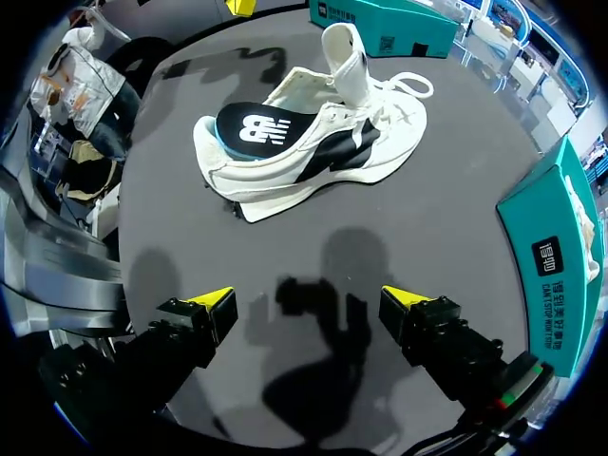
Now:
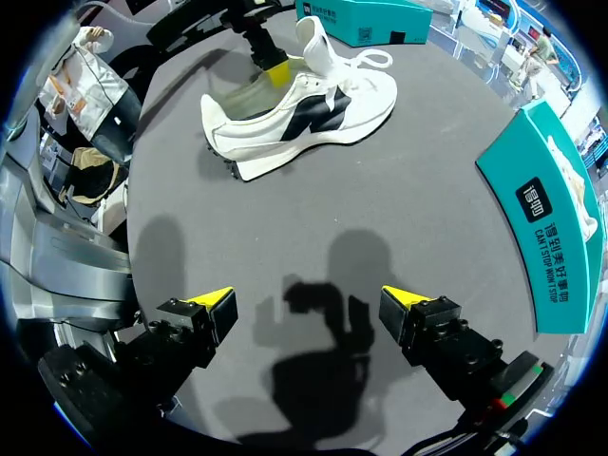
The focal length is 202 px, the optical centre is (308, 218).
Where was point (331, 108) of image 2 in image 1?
[357, 145]
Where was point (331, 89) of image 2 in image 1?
[360, 122]
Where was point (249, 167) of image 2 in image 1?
[255, 209]
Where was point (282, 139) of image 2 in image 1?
[296, 181]
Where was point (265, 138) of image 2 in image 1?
[276, 181]
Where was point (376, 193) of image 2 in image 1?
[397, 245]
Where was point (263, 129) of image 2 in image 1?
[274, 173]
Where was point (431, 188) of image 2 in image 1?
[453, 238]
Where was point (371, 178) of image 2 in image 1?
[393, 227]
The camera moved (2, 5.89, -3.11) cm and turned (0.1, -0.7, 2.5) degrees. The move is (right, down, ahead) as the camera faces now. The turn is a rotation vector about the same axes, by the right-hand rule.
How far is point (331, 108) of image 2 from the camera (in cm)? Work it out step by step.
Match in image 1: (357, 145)
Lens distortion: too large to triangulate
Depth ≈ 21.7 cm
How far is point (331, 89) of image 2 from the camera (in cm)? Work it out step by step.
Match in image 1: (360, 122)
Lens distortion: too large to triangulate
Depth ≈ 19.9 cm
